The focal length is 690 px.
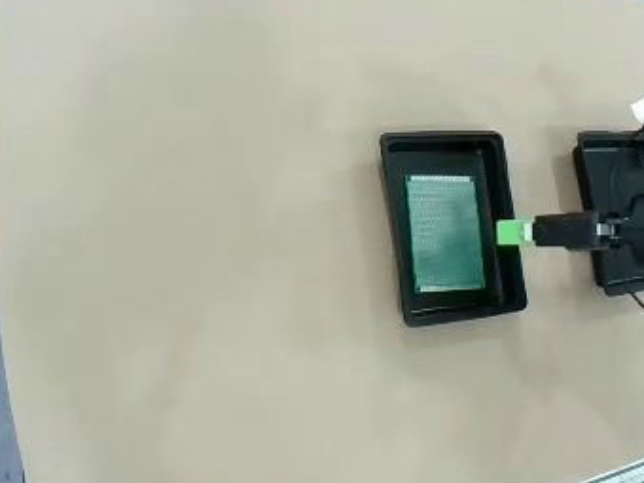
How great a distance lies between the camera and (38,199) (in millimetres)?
575

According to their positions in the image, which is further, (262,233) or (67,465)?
(262,233)

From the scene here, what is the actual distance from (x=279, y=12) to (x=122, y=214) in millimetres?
258

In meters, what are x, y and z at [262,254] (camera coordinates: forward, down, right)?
(0.629, 0.012, -0.055)

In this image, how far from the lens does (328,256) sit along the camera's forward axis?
0.65 metres

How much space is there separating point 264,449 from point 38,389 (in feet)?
0.69

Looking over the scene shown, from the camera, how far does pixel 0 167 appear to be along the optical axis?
1.864 feet

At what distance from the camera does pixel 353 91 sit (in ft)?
2.24

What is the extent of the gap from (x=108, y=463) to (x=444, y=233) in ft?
1.29

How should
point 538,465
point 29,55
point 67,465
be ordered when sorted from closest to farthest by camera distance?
point 67,465, point 29,55, point 538,465

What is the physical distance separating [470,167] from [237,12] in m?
0.29

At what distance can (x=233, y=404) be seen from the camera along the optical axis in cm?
60.0

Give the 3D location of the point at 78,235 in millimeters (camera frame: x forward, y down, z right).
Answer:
(581, -7, -216)

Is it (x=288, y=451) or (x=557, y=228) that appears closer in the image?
(x=557, y=228)

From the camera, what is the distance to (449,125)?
70.9cm

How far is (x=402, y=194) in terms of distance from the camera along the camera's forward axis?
2.230 ft

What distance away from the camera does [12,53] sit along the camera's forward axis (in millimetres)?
585

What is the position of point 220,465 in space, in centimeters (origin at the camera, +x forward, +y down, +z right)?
(58.7, 19.9, -9.4)

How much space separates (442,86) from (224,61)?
234 millimetres

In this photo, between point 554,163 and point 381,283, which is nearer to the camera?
point 381,283

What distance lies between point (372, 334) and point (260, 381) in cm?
11.8

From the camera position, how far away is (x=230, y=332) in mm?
609

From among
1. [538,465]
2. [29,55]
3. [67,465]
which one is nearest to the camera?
[67,465]
